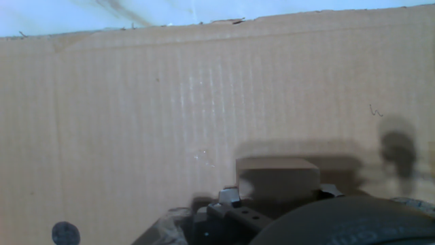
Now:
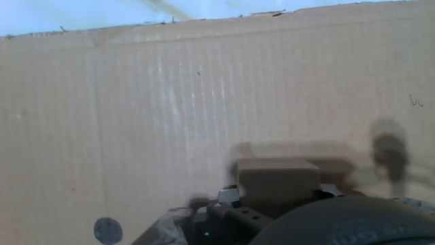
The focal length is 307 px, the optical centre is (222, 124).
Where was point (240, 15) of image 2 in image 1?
[201, 23]
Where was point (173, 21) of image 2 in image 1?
[133, 27]
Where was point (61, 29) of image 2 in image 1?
[21, 34]
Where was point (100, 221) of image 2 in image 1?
[57, 225]
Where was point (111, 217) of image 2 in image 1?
[69, 221]
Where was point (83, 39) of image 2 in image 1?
[43, 45]
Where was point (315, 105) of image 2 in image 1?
[273, 113]
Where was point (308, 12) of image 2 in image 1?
[268, 20]
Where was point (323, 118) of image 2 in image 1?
[282, 126]
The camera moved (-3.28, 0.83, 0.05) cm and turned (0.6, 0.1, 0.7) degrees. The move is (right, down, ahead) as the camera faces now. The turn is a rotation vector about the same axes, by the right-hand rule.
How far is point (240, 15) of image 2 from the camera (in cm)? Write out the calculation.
In image 1: (201, 23)
Lens distortion: small
Corrected for the turn = (201, 23) rotated by (-0.6, -0.1, -0.7) degrees = (199, 27)
Parallax in x = 199 - 240 = -41 px
Pixels from centre = 199 - 222 = -23 px
Depth = (focal length * move right - pixels from centre * move ahead) / parallax = (307 * (-3.28) - (-23) * 0.05) / (-41) = (-1006.96 - (-1.15)) / (-41) = -1005.81 / (-41) = 24.5 cm
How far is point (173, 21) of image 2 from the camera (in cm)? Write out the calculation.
In image 1: (133, 27)
Lens distortion: small
Corrected for the turn = (133, 27) rotated by (-0.6, -0.1, -0.7) degrees = (132, 32)
Parallax in x = 132 - 173 = -41 px
Pixels from centre = 132 - 222 = -90 px
Depth = (focal length * move right - pixels from centre * move ahead) / parallax = (307 * (-3.28) - (-90) * 0.05) / (-41) = (-1006.96 - (-4.5)) / (-41) = -1002.46 / (-41) = 24.5 cm
